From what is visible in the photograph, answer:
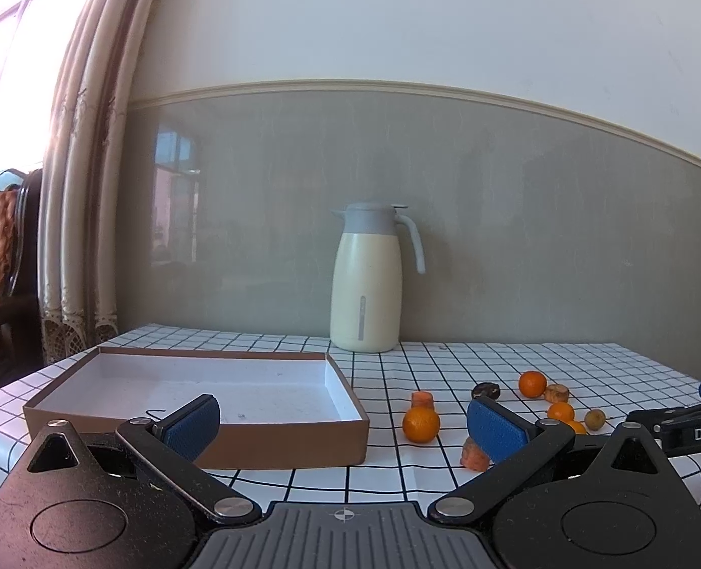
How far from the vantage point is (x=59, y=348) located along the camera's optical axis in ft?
2.136

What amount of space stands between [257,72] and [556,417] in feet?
2.897

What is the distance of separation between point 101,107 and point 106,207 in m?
0.249

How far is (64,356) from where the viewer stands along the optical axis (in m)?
0.653

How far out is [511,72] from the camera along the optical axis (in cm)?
74.7

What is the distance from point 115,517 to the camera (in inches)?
1.86

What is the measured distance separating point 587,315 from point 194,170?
98.2cm

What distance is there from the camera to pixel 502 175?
76.5cm

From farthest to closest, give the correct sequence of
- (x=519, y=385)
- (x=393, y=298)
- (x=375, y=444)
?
1. (x=393, y=298)
2. (x=519, y=385)
3. (x=375, y=444)

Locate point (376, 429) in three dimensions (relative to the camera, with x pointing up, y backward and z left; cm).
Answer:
(-15.6, -38.4, -2.8)

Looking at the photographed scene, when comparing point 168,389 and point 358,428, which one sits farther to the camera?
point 168,389

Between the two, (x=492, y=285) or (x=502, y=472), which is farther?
(x=492, y=285)

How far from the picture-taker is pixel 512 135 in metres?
0.757

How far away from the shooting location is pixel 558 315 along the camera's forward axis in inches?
30.89

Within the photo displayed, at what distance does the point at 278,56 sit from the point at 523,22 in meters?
0.635

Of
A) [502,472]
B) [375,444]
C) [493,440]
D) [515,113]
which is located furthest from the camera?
[515,113]

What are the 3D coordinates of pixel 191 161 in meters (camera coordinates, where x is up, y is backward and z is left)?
(0.285, -0.775, 0.359)

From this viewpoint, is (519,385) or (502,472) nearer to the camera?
(502,472)

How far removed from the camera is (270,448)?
29.0cm

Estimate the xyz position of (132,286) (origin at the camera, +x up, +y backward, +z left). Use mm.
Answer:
(3, -795, 521)

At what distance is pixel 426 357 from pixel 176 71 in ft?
2.915

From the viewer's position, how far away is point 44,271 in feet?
2.089

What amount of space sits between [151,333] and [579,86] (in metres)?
1.176
